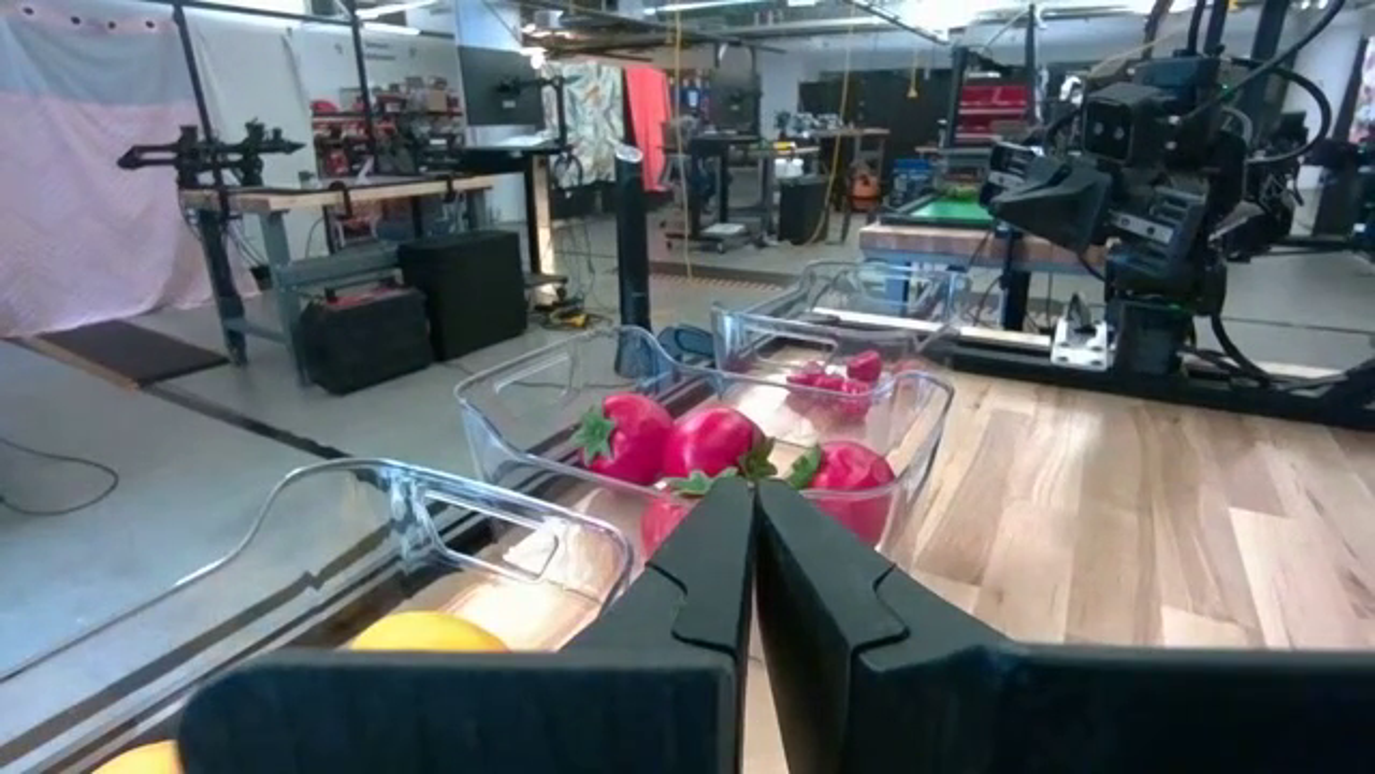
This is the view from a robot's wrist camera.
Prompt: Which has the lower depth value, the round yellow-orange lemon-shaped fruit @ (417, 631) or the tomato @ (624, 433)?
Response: the round yellow-orange lemon-shaped fruit

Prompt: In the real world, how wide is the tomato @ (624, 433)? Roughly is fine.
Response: about 6 centimeters

